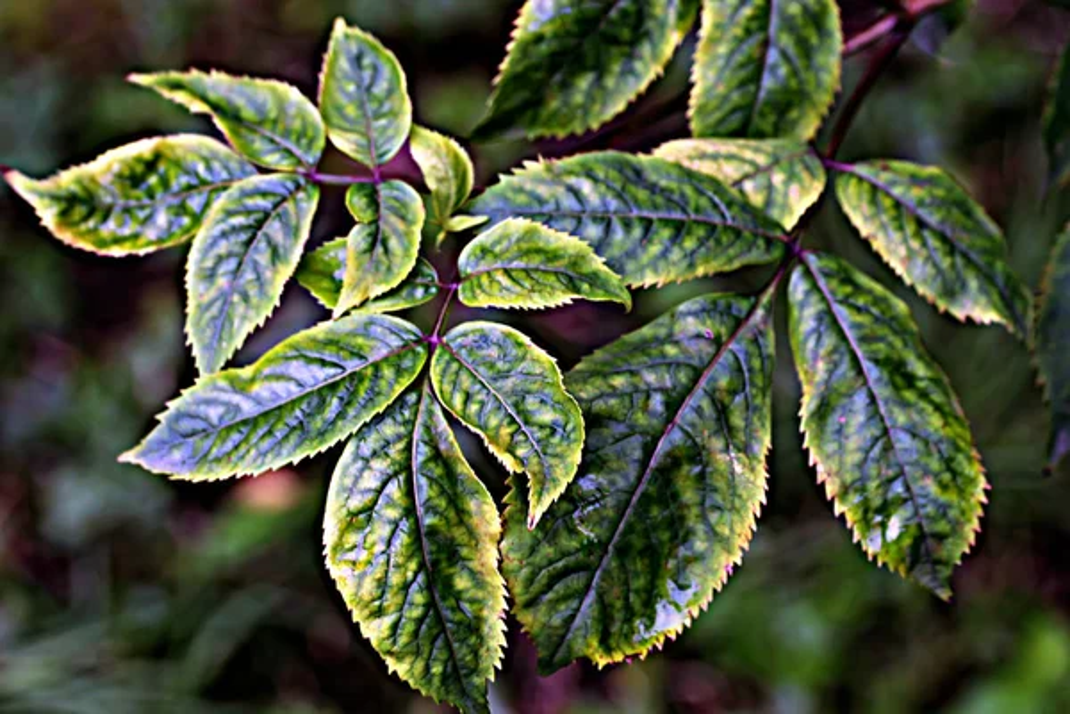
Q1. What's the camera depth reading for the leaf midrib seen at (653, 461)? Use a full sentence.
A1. Seen from the camera, the leaf midrib seen at (653, 461) lies at a depth of 27.4 cm.

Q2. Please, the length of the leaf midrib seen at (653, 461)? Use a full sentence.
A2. Physically, the leaf midrib seen at (653, 461) is about 8.7 cm in length.

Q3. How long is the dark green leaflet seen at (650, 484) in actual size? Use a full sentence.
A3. Along its longest axis, the dark green leaflet seen at (650, 484) measures 8.3 cm.

